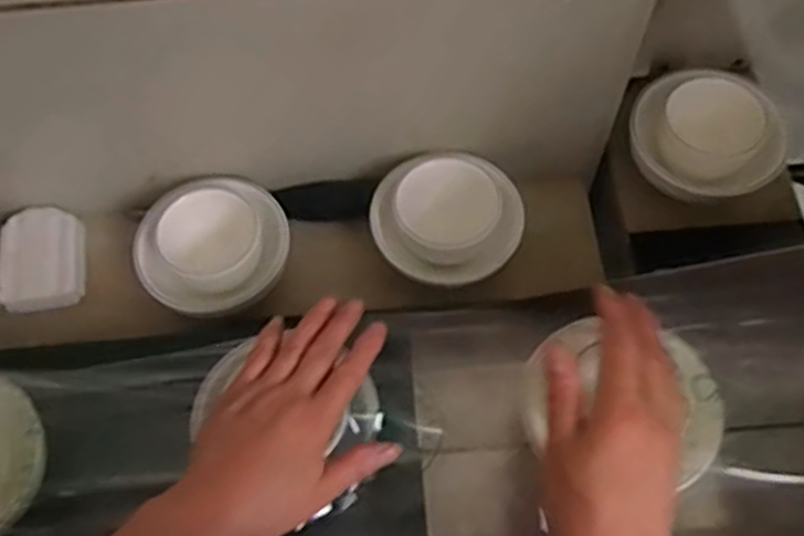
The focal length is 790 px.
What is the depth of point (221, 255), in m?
0.575
